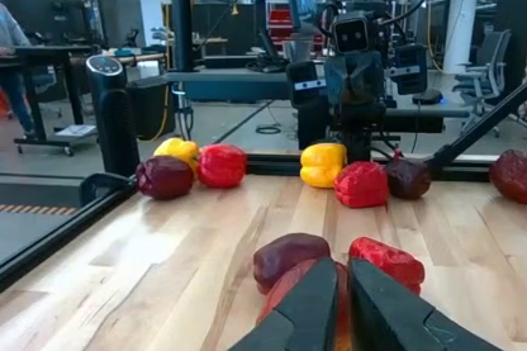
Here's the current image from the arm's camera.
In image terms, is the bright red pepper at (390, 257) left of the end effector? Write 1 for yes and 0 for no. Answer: 0
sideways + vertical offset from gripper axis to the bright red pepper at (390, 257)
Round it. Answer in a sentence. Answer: To center the bright red pepper at (390, 257) on the tool axis, the gripper moves 3 in right and 5 in down.
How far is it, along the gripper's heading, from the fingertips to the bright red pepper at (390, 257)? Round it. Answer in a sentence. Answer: The forward offset of the bright red pepper at (390, 257) from the gripper's fingertips along the gripper's pointing direction is 9 in.
